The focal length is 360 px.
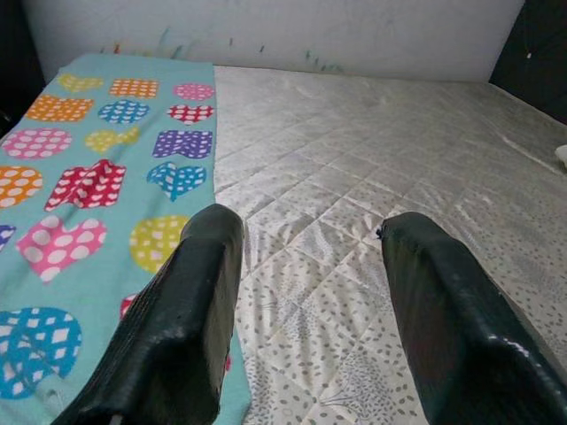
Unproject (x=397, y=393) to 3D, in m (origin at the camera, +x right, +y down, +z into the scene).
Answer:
(0.141, 0.235, 0.450)

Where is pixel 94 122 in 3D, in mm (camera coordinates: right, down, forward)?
(-481, -213, 899)

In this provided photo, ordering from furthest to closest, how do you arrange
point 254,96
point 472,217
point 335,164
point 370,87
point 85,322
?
point 370,87
point 254,96
point 335,164
point 472,217
point 85,322

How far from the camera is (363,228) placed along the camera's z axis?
2.310 feet

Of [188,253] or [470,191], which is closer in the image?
[188,253]

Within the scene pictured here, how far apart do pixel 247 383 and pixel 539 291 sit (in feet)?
1.712

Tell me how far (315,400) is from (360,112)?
3.134 feet

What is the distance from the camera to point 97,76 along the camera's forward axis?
1125 mm

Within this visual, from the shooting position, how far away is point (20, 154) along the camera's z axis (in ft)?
2.477

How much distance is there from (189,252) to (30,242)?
623mm

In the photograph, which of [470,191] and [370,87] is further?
[370,87]

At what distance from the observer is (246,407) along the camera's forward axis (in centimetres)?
41.1

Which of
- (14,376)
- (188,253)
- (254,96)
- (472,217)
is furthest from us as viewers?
(254,96)

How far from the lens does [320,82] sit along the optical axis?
1378 millimetres

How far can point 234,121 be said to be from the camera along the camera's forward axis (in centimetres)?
101.4

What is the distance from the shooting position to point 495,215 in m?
0.796

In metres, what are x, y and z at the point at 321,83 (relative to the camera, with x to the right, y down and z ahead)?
(0.136, -0.472, 1.370)

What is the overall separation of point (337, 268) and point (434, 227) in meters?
0.534

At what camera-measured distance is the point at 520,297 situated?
1.979 ft

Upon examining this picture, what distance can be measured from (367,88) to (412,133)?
0.383 m

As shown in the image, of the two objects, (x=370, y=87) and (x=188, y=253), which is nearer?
(x=188, y=253)

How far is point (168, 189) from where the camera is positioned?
0.721 metres

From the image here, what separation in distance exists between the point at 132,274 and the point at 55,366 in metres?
0.154
